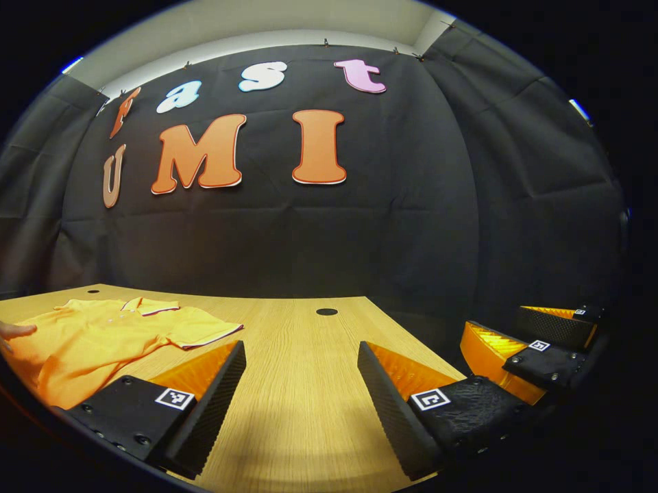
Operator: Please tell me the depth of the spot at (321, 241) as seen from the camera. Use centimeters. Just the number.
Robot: 66.9
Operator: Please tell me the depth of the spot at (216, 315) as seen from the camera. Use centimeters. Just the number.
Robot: 47.0
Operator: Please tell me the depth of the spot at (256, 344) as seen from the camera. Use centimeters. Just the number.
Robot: 34.9
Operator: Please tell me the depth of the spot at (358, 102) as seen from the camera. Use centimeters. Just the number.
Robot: 65.4
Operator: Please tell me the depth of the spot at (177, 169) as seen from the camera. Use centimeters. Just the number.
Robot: 59.5
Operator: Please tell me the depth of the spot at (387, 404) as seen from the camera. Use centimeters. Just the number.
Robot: 7.6
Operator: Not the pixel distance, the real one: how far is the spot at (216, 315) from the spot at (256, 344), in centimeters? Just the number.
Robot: 19.1
